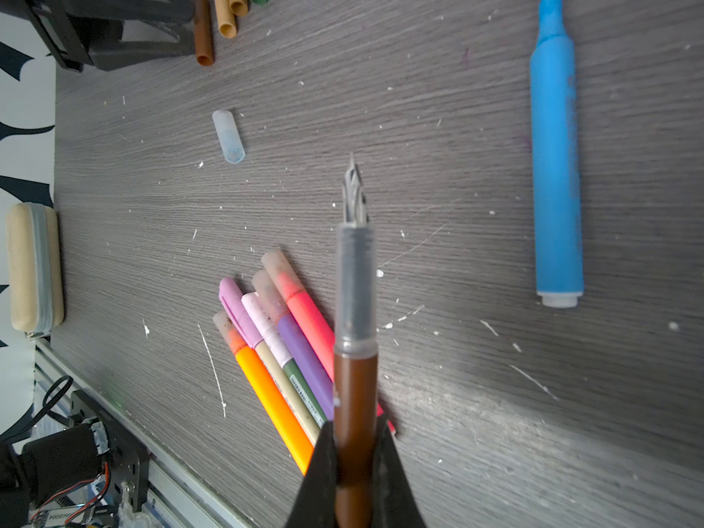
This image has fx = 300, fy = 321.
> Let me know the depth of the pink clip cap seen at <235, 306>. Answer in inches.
8.6
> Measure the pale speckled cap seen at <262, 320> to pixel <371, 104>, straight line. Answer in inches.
5.7
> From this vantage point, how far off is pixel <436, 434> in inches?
5.9
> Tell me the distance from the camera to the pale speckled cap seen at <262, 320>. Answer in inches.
8.0
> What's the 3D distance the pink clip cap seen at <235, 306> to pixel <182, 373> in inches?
4.6
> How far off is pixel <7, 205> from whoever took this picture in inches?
19.2
